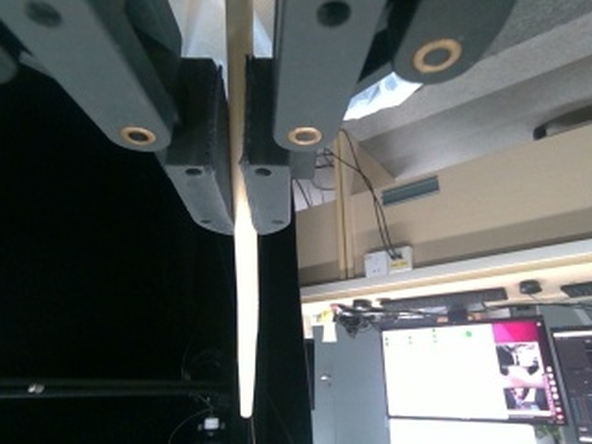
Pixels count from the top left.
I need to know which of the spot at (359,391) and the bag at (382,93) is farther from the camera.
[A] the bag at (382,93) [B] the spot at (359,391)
[B] the spot at (359,391)
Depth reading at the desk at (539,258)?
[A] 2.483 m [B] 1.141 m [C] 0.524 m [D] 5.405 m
[B] 1.141 m
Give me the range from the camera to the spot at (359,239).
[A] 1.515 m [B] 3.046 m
[A] 1.515 m
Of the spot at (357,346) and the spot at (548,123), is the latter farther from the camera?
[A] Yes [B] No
[B] No
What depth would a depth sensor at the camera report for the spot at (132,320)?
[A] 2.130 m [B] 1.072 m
[B] 1.072 m
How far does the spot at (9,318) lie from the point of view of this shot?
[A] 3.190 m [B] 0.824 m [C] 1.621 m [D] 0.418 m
[B] 0.824 m
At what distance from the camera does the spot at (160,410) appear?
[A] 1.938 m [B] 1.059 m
[B] 1.059 m
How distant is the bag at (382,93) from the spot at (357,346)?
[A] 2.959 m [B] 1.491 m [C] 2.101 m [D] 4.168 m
[D] 4.168 m
